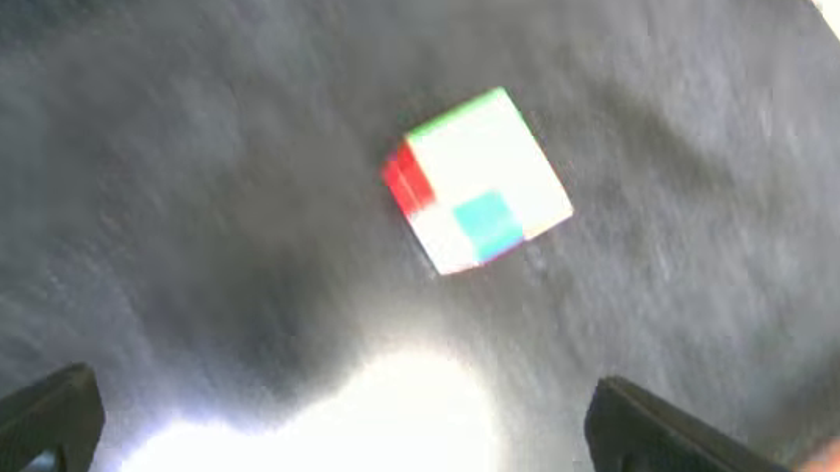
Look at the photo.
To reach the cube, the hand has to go right.
